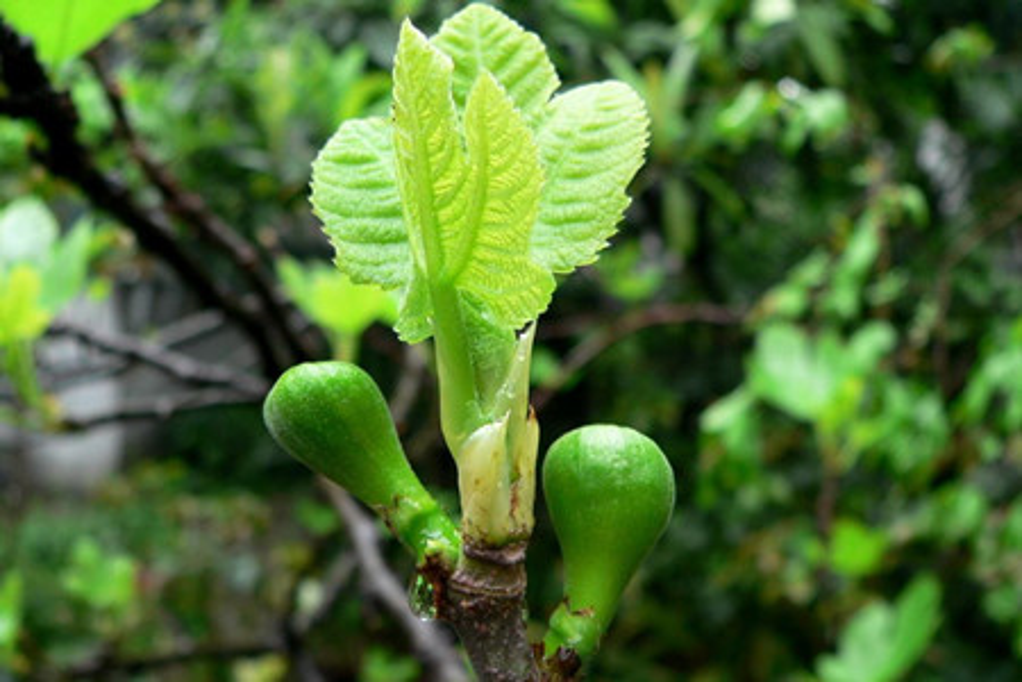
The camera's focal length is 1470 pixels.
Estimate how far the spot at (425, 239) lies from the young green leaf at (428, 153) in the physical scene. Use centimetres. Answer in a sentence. The real-world distance between the young green leaf at (428, 153) and the spot at (425, 239) is approximately 1.2 centimeters.
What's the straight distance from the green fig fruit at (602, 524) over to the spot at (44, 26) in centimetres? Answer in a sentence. The actual distance between the green fig fruit at (602, 524) and the spot at (44, 26) is close to 15.6 centimeters.
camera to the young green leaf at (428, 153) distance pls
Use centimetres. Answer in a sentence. The z-distance from the camera to the young green leaf at (428, 153) is 18.8 centimeters.
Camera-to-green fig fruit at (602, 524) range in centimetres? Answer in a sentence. The scene depth at the green fig fruit at (602, 524) is 19.9 centimeters.
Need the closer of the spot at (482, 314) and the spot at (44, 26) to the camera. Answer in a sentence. Checking the spot at (482, 314) against the spot at (44, 26), the one with less depth is the spot at (482, 314).
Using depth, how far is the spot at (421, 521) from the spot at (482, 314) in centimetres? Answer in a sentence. The segment joining the spot at (421, 521) and the spot at (482, 314) has a length of 2.9 centimeters.
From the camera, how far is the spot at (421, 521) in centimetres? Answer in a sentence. The scene depth at the spot at (421, 521) is 20.0 centimeters.
